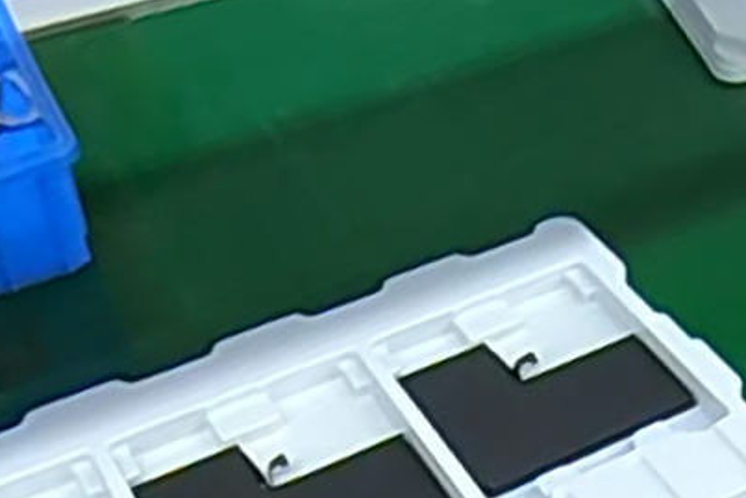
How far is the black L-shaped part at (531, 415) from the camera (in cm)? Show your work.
Edges: (445, 442), (652, 349)
Real size ~ 8.2 cm
Apparent size = sqrt((652 - 445)**2 + (442 - 349)**2) = 227 px
Focal length ~ 1340 px
Depth = focal length * real size / apparent size = 1340 * 8.2 / 227 = 48.4 cm
